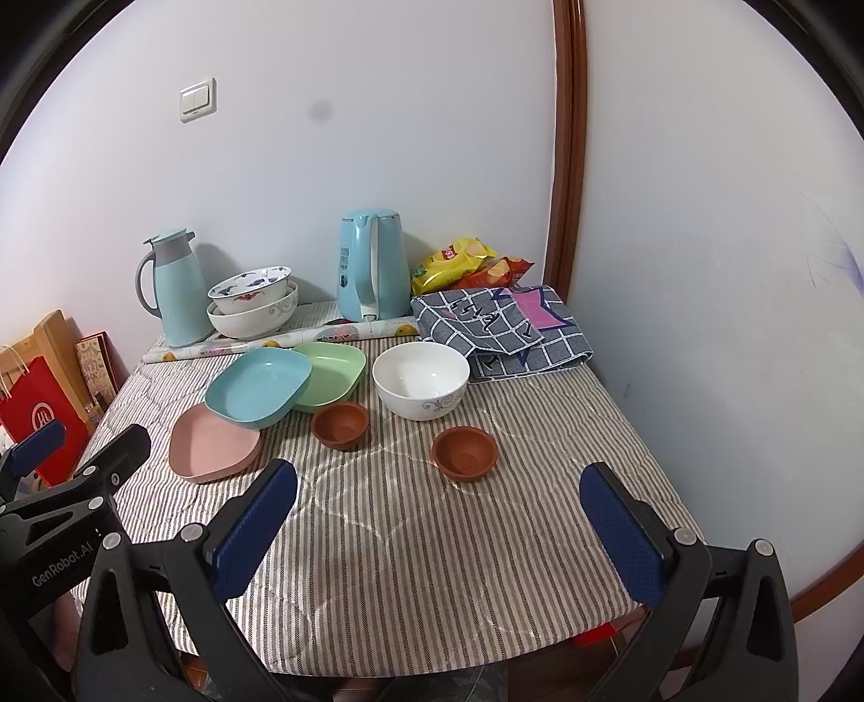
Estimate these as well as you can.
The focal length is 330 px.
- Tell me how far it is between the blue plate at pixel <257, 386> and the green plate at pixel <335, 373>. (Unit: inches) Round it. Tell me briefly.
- About 5 inches apart.
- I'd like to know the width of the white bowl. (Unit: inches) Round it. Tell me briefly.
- About 5 inches across.
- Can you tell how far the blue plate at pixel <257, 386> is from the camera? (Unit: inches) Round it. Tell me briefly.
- It's roughly 16 inches from the lens.
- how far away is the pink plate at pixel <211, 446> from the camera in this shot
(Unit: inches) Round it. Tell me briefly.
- The camera is 14 inches from the pink plate at pixel <211, 446>.
